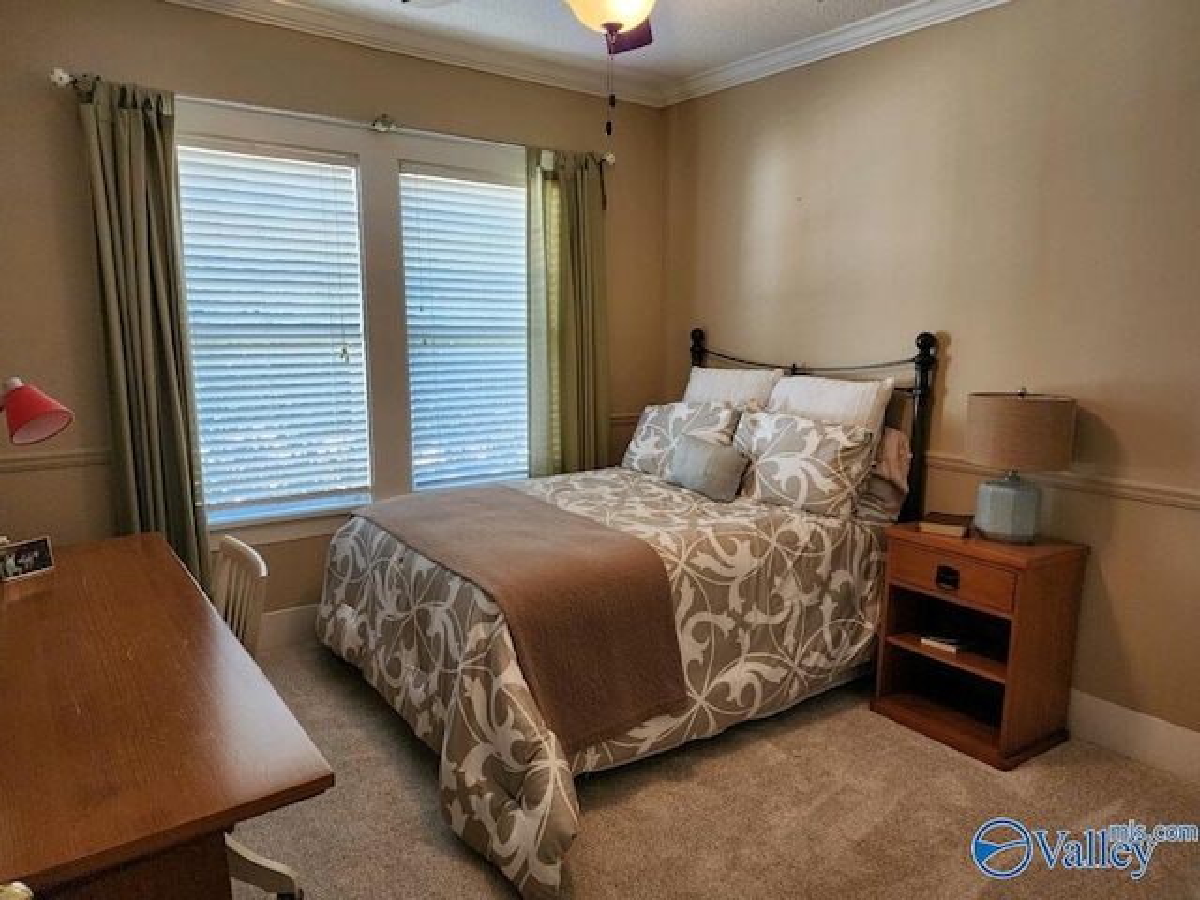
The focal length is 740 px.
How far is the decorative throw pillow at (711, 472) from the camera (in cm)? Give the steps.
Endpoints: (669, 454), (742, 481)
Physical size ~ 31.9 cm
Size in pixels = sqrt((742 - 669)**2 + (481 - 454)**2) = 78 px
Depth = focal length * physical size / size in pixels = 740 * 31.9 / 78 = 302.6 cm
